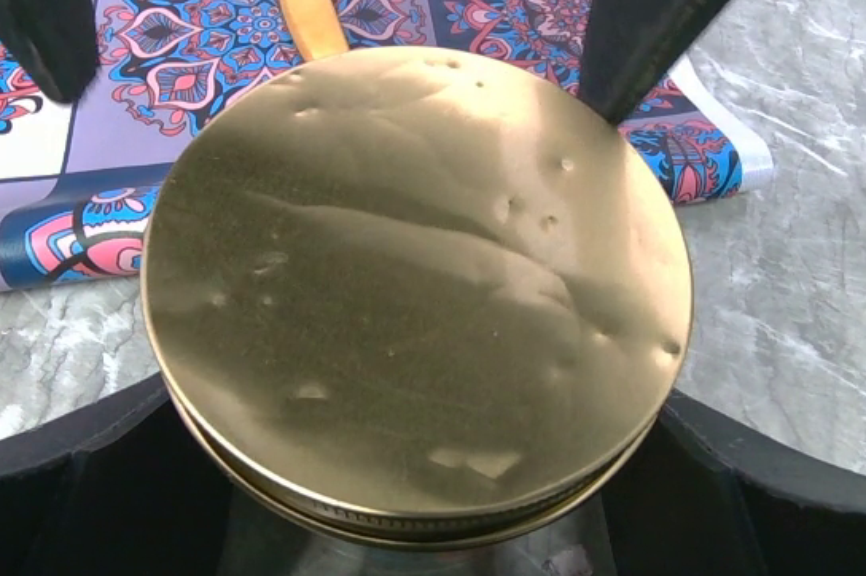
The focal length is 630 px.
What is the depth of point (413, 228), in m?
0.09
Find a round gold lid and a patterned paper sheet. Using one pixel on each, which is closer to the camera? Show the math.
Round gold lid: at (417, 285), depth ≈ 8.7 cm
Patterned paper sheet: at (50, 185), depth ≈ 17.5 cm
Compare the depths: 8.7 < 17.5
Answer: round gold lid
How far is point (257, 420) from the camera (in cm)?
7.7
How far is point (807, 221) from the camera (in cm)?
18.1
